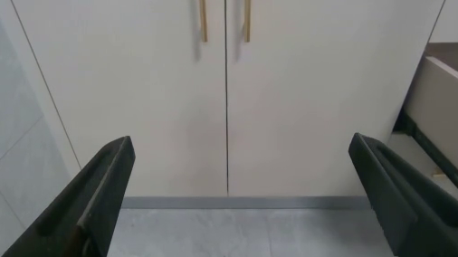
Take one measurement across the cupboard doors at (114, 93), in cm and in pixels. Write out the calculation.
True size ≈ 39.8 cm
Opposite edges: (51, 93), (225, 93)
Size in the image = 225 - 51 = 174 px
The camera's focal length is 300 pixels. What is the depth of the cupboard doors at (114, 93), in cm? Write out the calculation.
Distance = focal length * true size / size in the image = 300 * 39.8 / 174 = 68.6 cm
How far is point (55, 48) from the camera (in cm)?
60.0
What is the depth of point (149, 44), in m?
0.593
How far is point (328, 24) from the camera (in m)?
0.560
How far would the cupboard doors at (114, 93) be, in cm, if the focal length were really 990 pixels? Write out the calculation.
Distance = focal length * true size / size in the image = 990 * 39.8 / 174 = 226.4 cm
